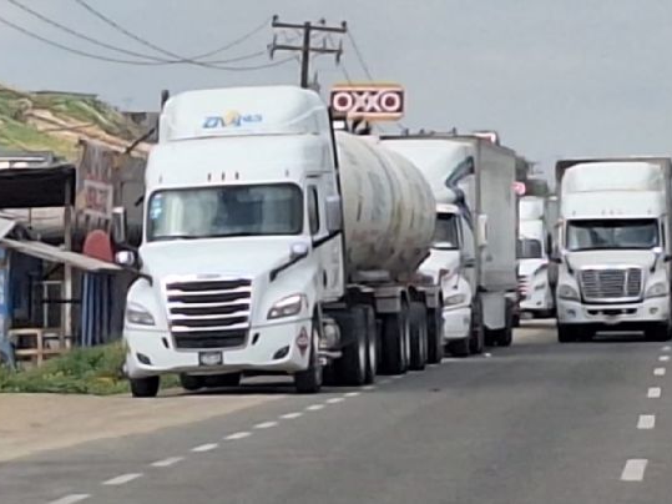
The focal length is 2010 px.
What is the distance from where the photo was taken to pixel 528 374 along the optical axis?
3186cm

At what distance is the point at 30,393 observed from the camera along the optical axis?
28452 millimetres

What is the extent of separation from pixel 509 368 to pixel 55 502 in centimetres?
2003

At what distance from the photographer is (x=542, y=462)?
17.4m

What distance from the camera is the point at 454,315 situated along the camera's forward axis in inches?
1574

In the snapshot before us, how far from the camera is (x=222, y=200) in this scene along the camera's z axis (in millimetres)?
27377

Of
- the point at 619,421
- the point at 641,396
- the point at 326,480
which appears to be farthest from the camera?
the point at 641,396

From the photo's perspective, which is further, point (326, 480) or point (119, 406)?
point (119, 406)

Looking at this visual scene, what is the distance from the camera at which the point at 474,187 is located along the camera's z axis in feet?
137

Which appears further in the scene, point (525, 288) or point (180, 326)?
point (525, 288)

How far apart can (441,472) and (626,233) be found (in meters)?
29.8

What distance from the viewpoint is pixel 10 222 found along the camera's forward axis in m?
40.8

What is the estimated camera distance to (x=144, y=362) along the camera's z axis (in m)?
26.8

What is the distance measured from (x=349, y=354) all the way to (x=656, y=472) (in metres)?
13.6

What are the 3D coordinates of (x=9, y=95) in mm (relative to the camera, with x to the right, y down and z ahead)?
(-12909, -6184, 79449)

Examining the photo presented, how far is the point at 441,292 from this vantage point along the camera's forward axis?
39.0m

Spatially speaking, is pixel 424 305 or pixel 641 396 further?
pixel 424 305

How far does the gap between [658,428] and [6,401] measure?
9.86m

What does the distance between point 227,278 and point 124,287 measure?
2095 centimetres

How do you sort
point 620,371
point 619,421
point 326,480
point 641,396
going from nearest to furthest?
point 326,480 < point 619,421 < point 641,396 < point 620,371

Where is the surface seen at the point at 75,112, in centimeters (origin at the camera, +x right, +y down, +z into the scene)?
(-1018, -543, 7855)

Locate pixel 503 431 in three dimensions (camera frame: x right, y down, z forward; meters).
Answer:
(1.73, 1.85, 20.73)

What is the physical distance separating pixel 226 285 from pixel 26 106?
2060 inches
